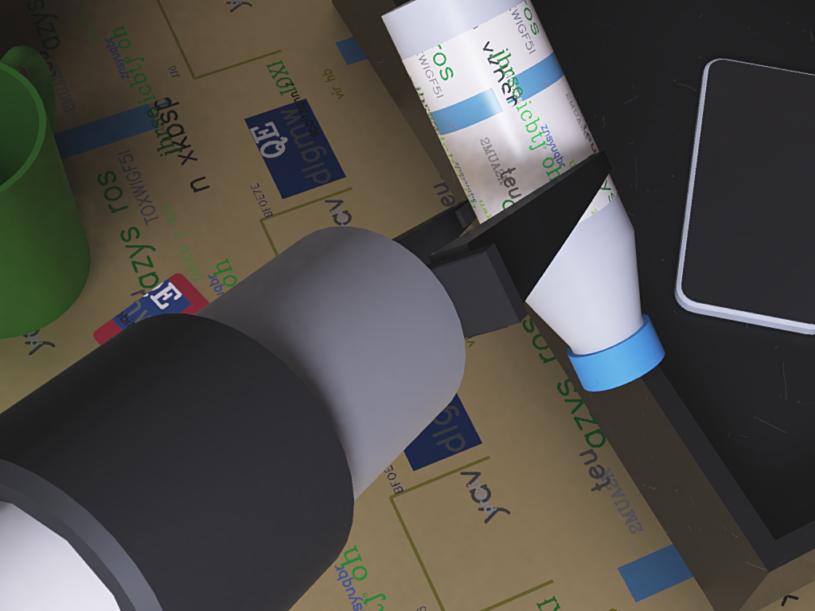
point-to-point distance the mug near (35, 204)–the bottle near (520, 148) (cm) = 26.3
3D dist the spot at (16, 106) to the spot at (178, 454) (cm) = 40.6
depth offset the mug near (35, 204) relative to the bottle near (520, 148) (cm) = 17.4
depth order the spot at (92, 147) vs the spot at (602, 265) - farther = spot at (92, 147)
closer: the spot at (178, 454) or the spot at (370, 452) = spot at (178, 454)
